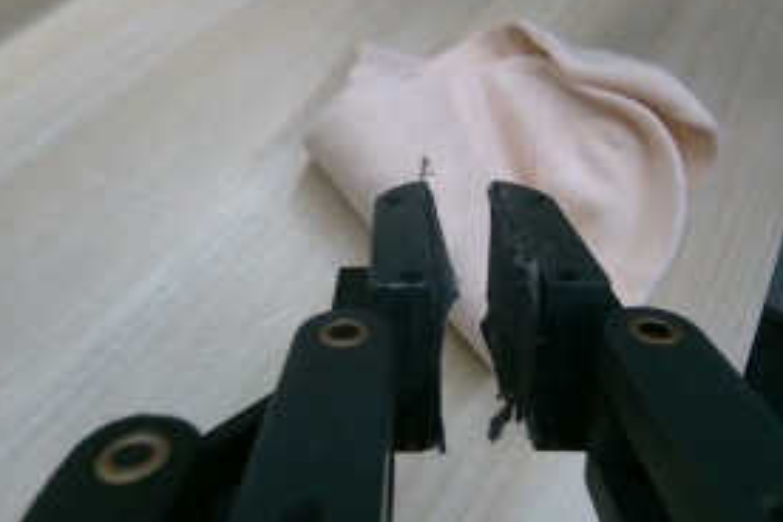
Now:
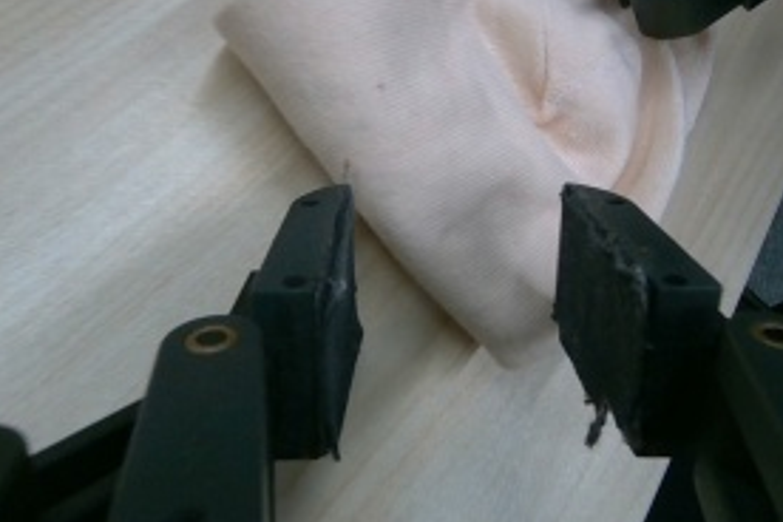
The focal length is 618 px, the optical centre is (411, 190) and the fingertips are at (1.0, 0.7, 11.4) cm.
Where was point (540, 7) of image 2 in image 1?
[538, 117]
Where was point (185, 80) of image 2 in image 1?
[283, 186]
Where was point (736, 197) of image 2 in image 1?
[748, 232]
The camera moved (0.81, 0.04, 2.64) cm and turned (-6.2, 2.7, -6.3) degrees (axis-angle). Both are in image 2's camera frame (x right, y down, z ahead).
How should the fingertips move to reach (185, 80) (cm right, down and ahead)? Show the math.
Same point in image 1: (283, 186)
Lens distortion: small
Corrected for the turn = (283, 186) rotated by (6.2, -2.7, 6.3) degrees = (256, 103)
Disparity in x = 256 − 185 = 71 px
Pixels from centre = 256 − 411 = -155 px
Depth = (focal length × move right − pixels from centre × move ahead) ÷ disparity = (618 × 0.81 − (-155) × 2.64) ÷ 71 = (500.58 − (-409.2)) ÷ 71 = 909.78 ÷ 71 = 12.8 cm
Right of the camera = (x − centre x) × depth ÷ focal length = (185 − 411) × 12.8 ÷ 618 = -4.7 cm
Down from the camera = (y − centre y) × depth ÷ focal length = (80 − 190) × 12.8 ÷ 618 = -2.3 cm
From the fingertips = (right, down, depth) − fingertips = (-4.7, -2.3, 12.8) − (1.0, 0.7, 11.4) = (-5.7, -3.0, 1.4) cm
Would the fingertips close on that exact spot? no
